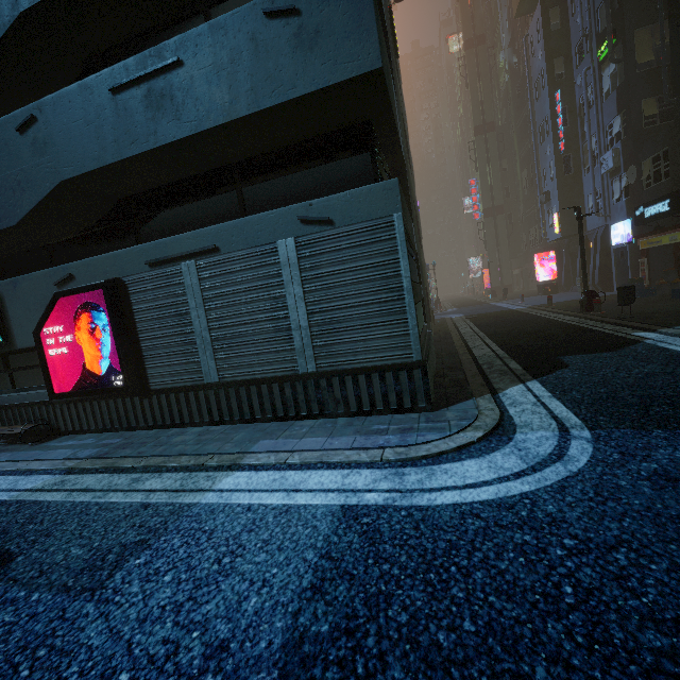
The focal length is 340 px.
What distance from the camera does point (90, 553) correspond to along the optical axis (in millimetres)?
3139

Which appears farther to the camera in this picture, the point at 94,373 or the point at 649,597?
the point at 94,373

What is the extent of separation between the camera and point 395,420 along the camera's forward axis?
16.7ft

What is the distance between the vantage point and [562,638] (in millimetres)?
1767

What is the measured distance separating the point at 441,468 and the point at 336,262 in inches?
128

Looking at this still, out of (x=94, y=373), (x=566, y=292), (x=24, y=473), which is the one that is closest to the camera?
(x=24, y=473)

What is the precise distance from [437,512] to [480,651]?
117 centimetres

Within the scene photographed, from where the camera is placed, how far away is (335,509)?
10.5 feet

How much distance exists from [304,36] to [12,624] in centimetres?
719

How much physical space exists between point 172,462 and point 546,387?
235 inches

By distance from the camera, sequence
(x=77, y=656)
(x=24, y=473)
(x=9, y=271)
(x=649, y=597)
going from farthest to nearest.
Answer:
(x=9, y=271)
(x=24, y=473)
(x=77, y=656)
(x=649, y=597)

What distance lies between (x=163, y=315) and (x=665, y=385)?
814 centimetres

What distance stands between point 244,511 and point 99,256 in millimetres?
5840

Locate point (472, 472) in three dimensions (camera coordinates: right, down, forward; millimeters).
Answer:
(1343, 1343, 3453)

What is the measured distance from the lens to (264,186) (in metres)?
6.86

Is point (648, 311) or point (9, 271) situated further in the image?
point (648, 311)

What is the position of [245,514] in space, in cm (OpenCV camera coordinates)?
(-93, 172, 335)

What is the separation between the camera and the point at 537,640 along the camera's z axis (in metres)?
1.78

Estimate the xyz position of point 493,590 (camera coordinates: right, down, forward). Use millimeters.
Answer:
(949, 1547, 2102)

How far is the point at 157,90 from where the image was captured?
18.7 ft

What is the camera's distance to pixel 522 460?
352 cm

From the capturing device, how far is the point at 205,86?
18.0 feet

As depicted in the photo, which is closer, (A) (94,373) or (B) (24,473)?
(B) (24,473)
